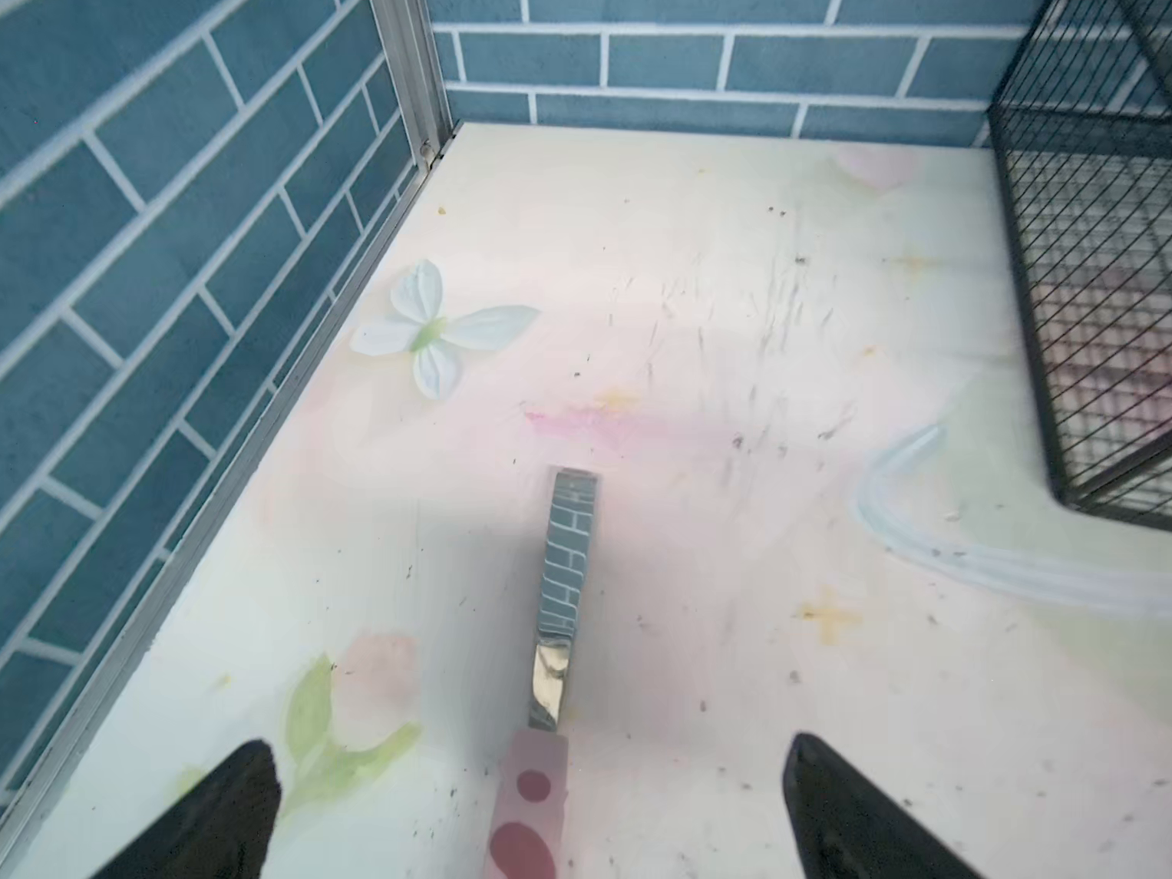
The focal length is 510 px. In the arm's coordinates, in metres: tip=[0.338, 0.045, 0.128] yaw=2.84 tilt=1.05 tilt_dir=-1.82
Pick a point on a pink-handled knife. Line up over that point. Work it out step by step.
Pink-handled knife: at (562, 579)
Where the gripper would land: (543, 789)
Error right in the image ~ 0.010 m
Error up in the image ~ 0.076 m
Image right, in the arm's axes = (cos(yaw), sin(yaw)) = (cos(2.84), sin(2.84)) = (-0.955, 0.297)
Image up, in the arm's axes = (-sin(yaw), cos(yaw)) = (-0.297, -0.955)
Move = error right * image right + error up * image up = 0.010 * (-0.955, 0.297) + 0.076 * (-0.297, -0.955) = (-0.032, -0.070) m
Goal = tip + move = (0.338, 0.045) + (-0.032, -0.070) = (0.306, -0.025) m
Length of the move = sqrt((-0.032)**2 + (-0.070)**2) = 0.077 m
Lined up already (within 0.02 m)? 0.077 >= 0.02, so no
